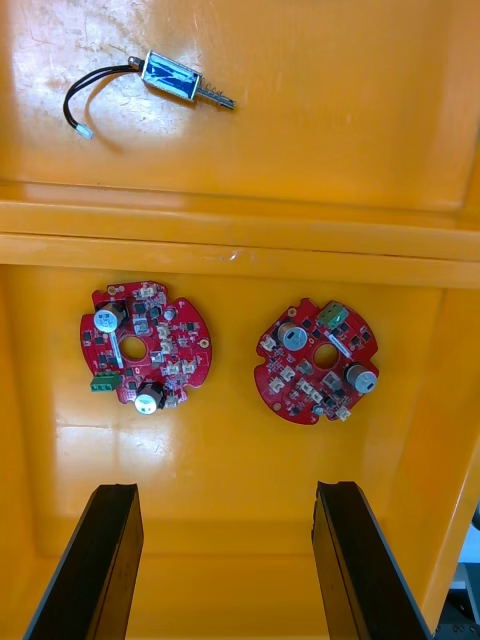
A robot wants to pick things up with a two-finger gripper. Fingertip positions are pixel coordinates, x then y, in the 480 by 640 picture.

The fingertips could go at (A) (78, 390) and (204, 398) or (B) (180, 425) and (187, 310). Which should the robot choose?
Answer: A

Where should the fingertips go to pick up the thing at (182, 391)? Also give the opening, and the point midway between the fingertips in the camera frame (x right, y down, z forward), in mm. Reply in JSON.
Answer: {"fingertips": [[183, 405], [193, 288]], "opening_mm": 90, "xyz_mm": [-30, 28, 275]}

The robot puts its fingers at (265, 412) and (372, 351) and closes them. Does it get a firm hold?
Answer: Yes

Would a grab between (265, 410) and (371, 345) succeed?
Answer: Yes

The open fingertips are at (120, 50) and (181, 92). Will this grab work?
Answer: No

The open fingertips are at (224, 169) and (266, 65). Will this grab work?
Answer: No

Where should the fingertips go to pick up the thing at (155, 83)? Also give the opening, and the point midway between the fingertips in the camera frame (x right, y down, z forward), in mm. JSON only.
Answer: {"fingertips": [[181, 122], [202, 55]], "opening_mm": 37, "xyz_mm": [-22, -126, 223]}

